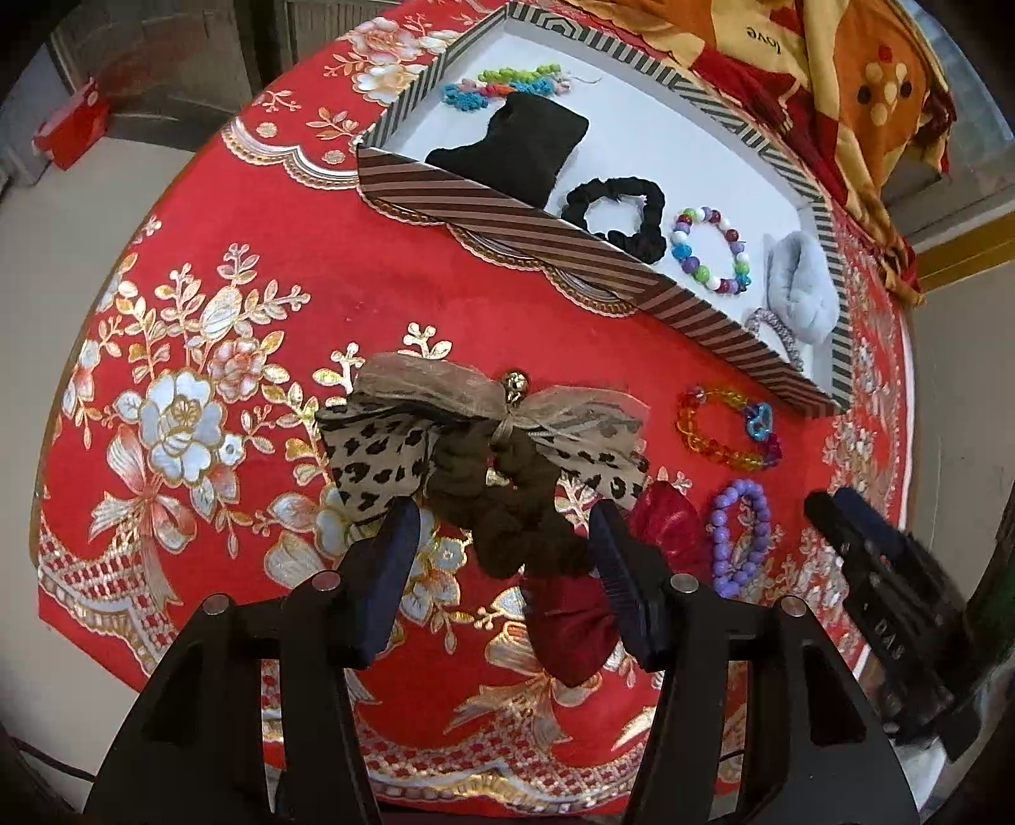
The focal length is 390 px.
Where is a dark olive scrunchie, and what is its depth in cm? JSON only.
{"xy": [516, 525], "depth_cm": 12.5}
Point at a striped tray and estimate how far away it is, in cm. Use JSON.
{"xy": [392, 179], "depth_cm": 14.4}
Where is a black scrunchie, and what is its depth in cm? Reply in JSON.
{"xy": [646, 244], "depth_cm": 18.0}
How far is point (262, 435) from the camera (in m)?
0.140
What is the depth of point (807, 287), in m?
0.195
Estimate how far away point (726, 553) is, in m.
0.170
